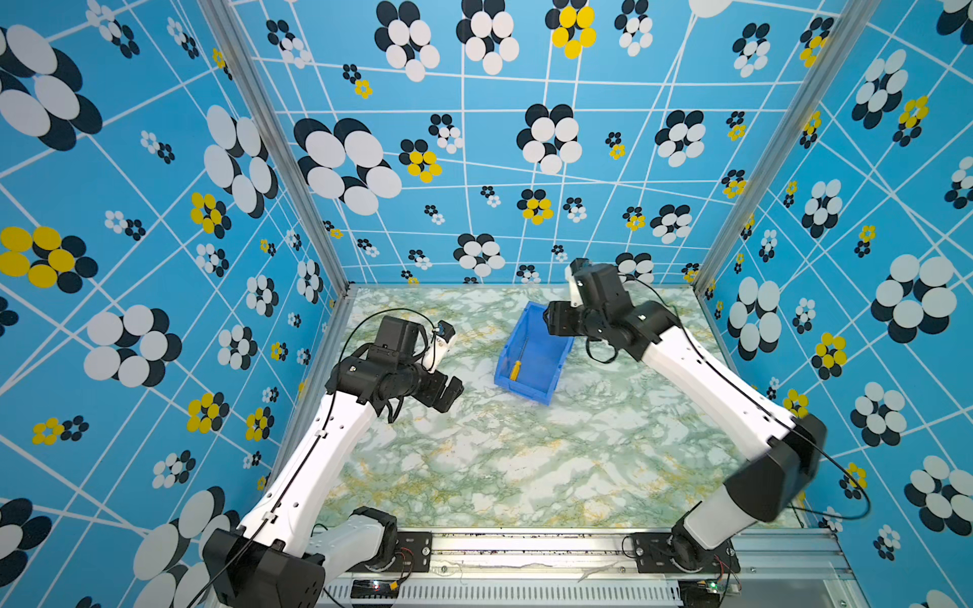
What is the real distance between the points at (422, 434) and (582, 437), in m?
0.39
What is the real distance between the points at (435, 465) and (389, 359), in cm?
41.4
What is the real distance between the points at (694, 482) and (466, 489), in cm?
50.9
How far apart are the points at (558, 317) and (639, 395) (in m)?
0.43
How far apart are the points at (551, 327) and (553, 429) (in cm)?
32.9
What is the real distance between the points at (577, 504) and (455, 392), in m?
0.39
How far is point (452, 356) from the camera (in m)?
1.06
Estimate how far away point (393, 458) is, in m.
0.88
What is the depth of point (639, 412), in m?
0.95
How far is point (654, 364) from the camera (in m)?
0.53
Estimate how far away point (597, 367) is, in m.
1.03
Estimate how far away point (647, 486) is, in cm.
83.2
